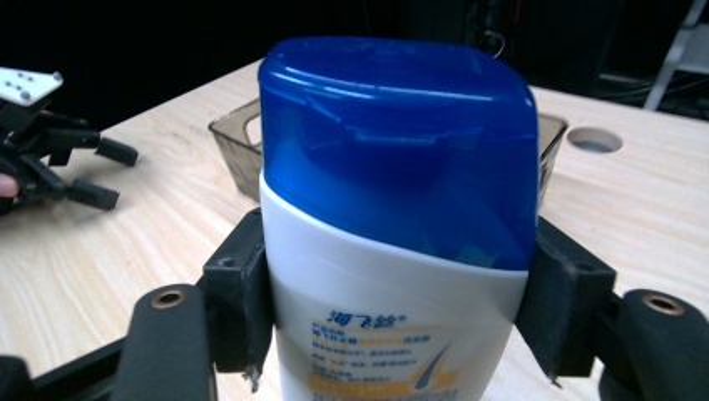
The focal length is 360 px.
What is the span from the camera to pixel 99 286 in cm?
30.3

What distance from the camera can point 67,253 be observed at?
340mm

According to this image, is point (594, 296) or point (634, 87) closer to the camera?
point (594, 296)

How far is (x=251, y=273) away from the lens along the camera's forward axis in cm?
7.1

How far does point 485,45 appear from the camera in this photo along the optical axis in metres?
1.477

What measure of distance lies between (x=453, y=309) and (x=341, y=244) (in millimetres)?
26

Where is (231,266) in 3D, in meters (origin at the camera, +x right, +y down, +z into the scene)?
(-0.023, 0.012, 0.069)

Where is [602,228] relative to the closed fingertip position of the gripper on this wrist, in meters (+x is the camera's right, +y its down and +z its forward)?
(0.188, 0.013, 0.172)

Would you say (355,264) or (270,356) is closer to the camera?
(355,264)

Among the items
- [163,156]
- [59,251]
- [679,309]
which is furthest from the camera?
[163,156]

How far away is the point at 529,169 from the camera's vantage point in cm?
6.3

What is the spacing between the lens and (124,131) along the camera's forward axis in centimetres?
51.6

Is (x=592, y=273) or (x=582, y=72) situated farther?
(x=582, y=72)

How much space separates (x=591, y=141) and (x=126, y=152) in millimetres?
519

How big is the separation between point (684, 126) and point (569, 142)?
113 millimetres

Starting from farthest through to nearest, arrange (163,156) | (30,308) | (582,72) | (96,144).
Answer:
(582,72) > (163,156) > (96,144) > (30,308)

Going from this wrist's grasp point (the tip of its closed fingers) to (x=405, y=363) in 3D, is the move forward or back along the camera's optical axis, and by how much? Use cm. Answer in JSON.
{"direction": "back", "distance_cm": 3.8}

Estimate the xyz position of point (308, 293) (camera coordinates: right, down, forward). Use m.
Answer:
(-0.009, 0.018, 0.070)

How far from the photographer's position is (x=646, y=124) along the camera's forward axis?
14.71 inches

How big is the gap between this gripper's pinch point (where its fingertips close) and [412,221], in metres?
0.050

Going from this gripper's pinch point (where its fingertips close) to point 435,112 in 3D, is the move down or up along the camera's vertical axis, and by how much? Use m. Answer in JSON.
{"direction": "up", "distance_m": 0.022}

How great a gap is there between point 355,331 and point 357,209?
2.6cm

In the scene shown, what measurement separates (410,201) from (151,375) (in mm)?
45

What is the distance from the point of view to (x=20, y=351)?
265 millimetres

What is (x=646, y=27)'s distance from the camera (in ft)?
4.763

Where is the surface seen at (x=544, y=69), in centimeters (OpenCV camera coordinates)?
(70.1, -48.5, 132.1)

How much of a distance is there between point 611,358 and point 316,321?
0.054 metres
